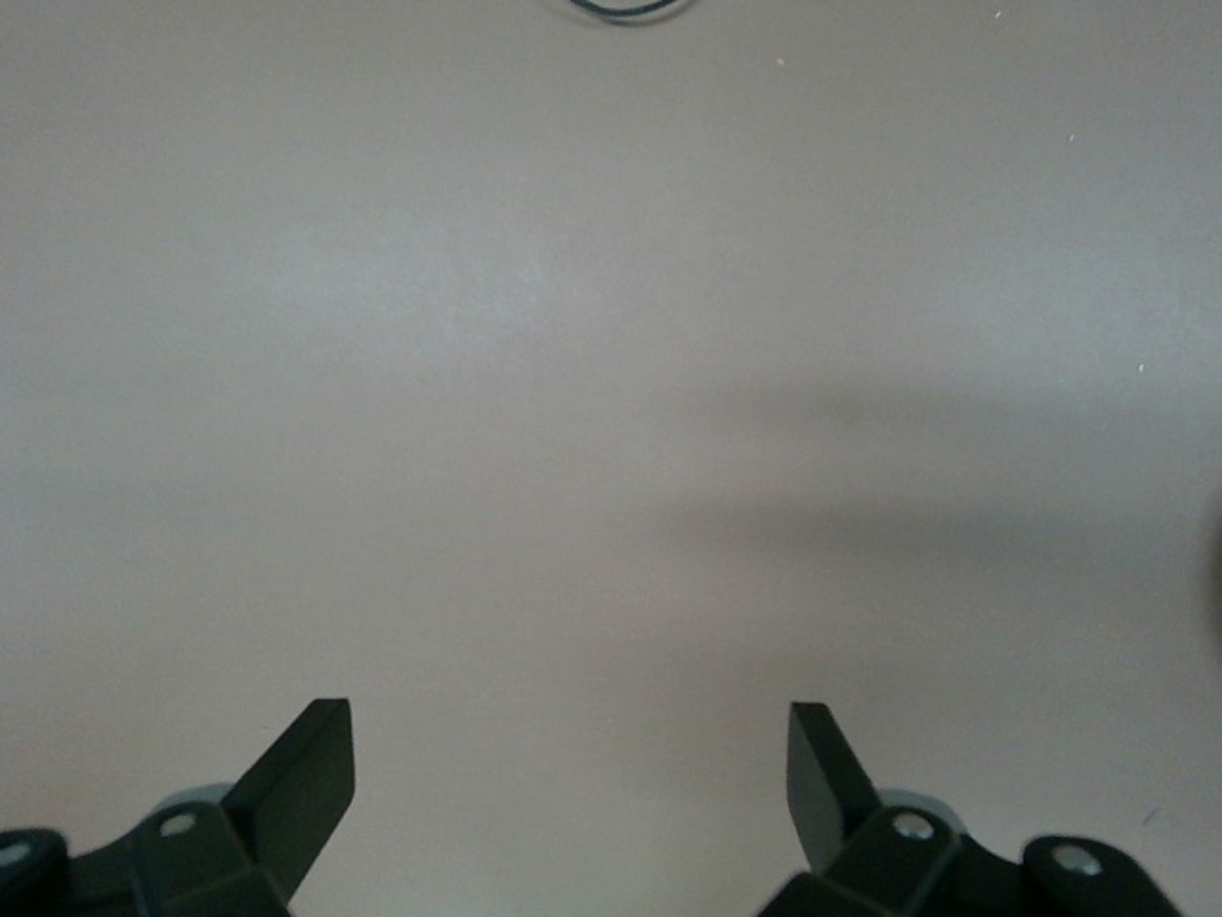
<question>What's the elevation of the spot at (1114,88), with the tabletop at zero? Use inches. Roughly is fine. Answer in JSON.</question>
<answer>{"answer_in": 0}</answer>
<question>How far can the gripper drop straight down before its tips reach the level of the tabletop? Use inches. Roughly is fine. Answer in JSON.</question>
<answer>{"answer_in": 17}</answer>
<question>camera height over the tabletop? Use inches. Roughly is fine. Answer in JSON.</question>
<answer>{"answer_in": 23}</answer>
